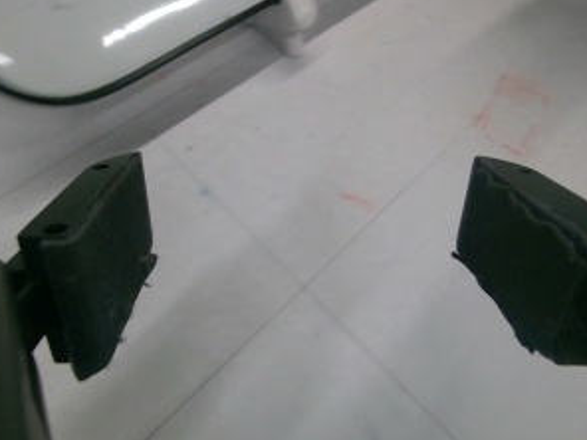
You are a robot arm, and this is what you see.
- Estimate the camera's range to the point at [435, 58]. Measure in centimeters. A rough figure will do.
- Around 21 cm.
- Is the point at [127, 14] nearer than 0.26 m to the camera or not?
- Yes.
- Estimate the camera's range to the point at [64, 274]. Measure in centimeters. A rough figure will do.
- Around 7 cm.
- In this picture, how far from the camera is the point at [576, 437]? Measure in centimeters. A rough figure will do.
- Around 14 cm.
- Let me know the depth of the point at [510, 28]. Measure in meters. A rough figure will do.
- Around 0.23 m.
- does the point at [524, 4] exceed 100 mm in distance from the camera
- Yes.
